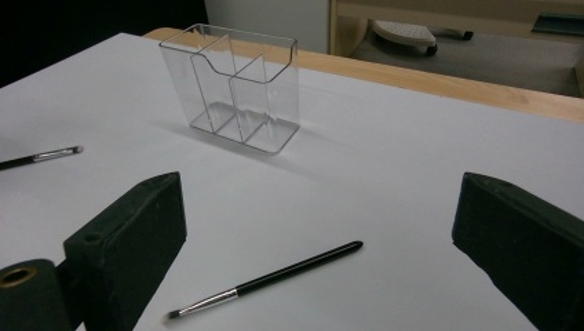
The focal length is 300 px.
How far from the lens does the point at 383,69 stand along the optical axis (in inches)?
18.65

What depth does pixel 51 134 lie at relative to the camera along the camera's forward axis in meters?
0.37

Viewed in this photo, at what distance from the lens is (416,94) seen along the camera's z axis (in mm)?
385

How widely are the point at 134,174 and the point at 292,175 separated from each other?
16.5cm

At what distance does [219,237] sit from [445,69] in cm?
169.1

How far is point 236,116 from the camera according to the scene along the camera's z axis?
0.994 feet

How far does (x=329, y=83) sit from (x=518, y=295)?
37.0 cm

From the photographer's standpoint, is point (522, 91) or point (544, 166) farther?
point (522, 91)

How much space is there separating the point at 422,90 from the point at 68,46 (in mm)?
1362

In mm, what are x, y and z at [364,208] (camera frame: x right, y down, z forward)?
(65, 37, 262)

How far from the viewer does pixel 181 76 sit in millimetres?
306

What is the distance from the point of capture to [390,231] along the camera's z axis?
0.805 feet

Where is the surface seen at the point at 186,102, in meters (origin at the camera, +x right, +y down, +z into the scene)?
(-0.115, -0.071, 0.332)

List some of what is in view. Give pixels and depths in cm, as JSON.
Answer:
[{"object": "organizer", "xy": [237, 86], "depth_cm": 27.1}]

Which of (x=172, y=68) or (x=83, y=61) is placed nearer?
(x=172, y=68)

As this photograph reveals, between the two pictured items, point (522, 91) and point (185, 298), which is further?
point (522, 91)

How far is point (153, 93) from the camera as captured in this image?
423 millimetres

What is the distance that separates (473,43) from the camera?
1769mm
